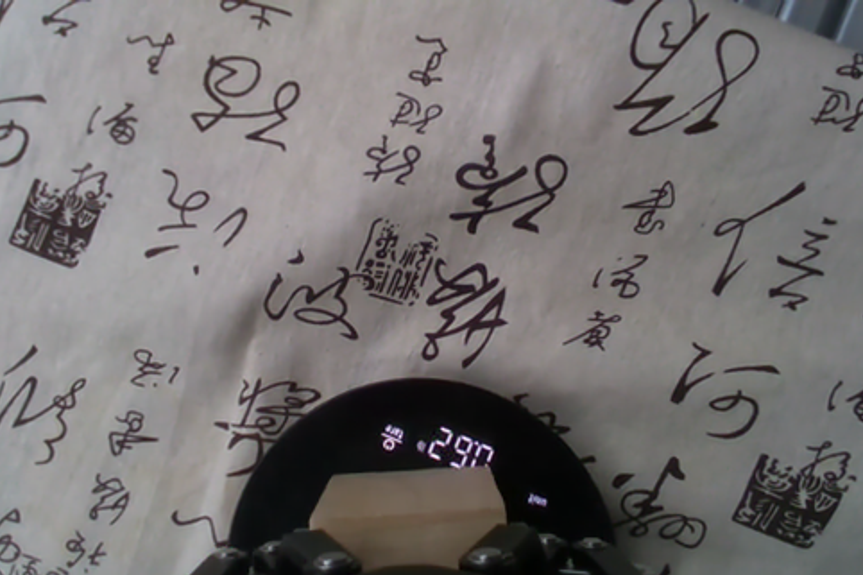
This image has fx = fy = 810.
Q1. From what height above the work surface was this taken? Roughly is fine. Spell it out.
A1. thirty-one centimetres

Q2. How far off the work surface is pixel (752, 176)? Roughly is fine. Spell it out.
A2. zero centimetres

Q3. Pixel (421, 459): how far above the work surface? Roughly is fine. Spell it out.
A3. two centimetres

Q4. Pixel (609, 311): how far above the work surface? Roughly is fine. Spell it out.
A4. zero centimetres

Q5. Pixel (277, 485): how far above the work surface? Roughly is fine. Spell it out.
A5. two centimetres

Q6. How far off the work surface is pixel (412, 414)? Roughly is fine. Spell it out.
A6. two centimetres

